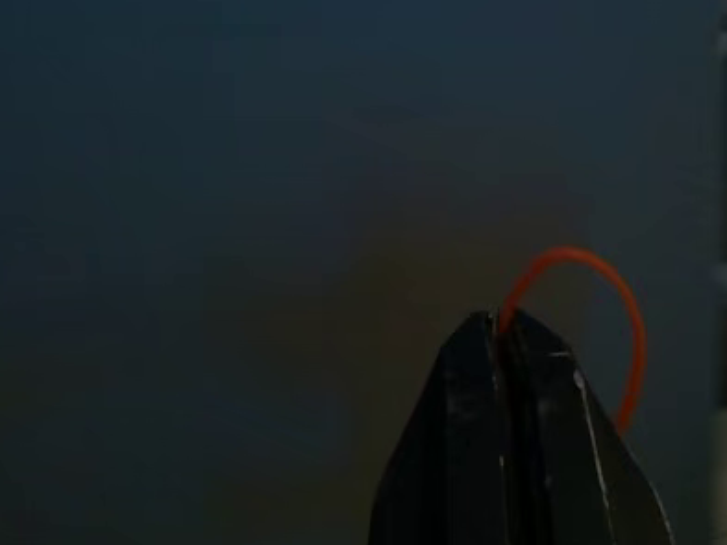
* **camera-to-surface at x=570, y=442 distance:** 3.0 inches
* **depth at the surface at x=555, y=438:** 3.0 inches
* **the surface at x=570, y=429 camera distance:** 3.1 inches
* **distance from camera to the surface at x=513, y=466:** 3.1 inches
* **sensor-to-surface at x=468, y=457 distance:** 3.0 inches
